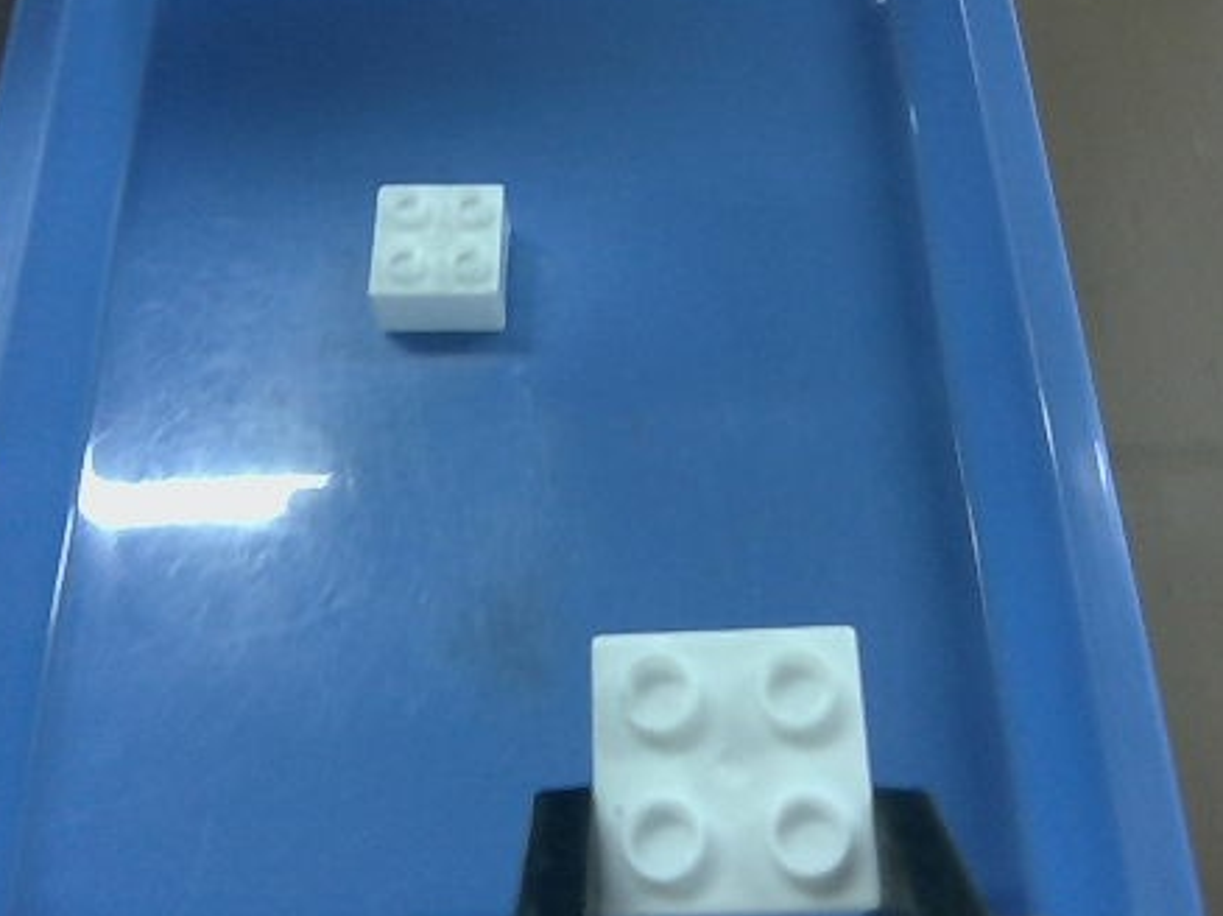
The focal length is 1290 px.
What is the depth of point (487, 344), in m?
0.333
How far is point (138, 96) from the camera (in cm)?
36.9
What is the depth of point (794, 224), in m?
0.350
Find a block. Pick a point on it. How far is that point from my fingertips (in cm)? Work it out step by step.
Where the fingertips would meet: at (735, 879), depth ≈ 16.0 cm
Block: at (732, 786), depth ≈ 14.7 cm
Ahead = object depth − fingertip depth = 14.7 − 16.0 = -1.3 cm
Right of the fingertips ≈ -0.1 cm
Down from the fingertips ≈ -1.5 cm
Straight-line distance = √(ahead² + right² + down²) = √((-1.3)² + (-0.1)² + (-1.5)²) = 2.0 cm
